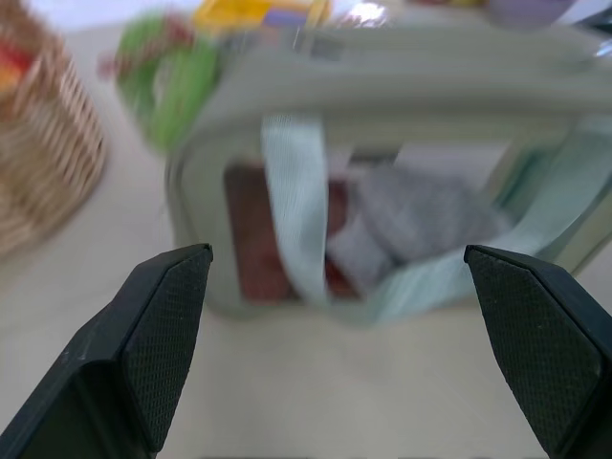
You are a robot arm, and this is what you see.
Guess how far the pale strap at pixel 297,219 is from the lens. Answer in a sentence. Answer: The pale strap at pixel 297,219 lies at roughly 163 millimeters from the camera.
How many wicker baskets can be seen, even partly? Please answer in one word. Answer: One
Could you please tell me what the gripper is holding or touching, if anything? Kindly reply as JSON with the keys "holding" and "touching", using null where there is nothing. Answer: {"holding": null, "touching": null}
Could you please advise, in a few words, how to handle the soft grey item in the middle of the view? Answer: Pinch a fold gently, then lift.
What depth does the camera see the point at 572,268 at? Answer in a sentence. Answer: The point at 572,268 lies at roughly 227 millimeters from the camera.
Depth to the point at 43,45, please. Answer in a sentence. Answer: The point at 43,45 sits 267 millimeters from the camera.
